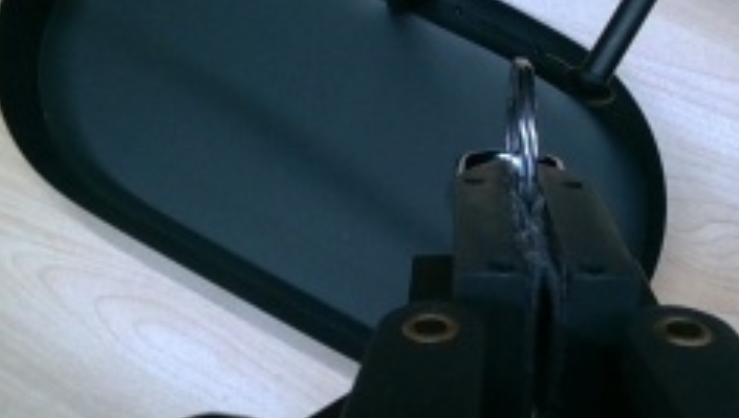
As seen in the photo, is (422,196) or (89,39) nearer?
(422,196)

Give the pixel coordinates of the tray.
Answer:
(268, 117)

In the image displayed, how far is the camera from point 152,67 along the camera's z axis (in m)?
0.329

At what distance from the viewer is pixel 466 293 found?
81mm

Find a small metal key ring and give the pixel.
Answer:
[520, 117]

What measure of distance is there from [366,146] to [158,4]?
119 mm

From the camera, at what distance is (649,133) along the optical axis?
266mm

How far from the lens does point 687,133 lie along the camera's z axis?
283 millimetres

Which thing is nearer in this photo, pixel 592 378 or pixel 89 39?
pixel 592 378

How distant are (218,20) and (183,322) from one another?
0.138 metres

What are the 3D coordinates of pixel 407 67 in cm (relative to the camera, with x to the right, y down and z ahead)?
(1.8, -6.3, 30.5)

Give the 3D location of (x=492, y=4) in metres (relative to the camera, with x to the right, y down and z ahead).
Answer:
(0.052, -0.085, 0.280)

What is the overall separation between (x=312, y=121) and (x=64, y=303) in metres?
0.139

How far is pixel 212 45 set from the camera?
0.325 meters

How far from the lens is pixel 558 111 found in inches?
11.41

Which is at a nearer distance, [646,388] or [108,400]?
[646,388]

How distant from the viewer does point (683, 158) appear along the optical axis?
0.926 feet

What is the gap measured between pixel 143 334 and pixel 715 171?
0.262 meters

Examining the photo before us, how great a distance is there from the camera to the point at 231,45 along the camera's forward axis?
32.3cm
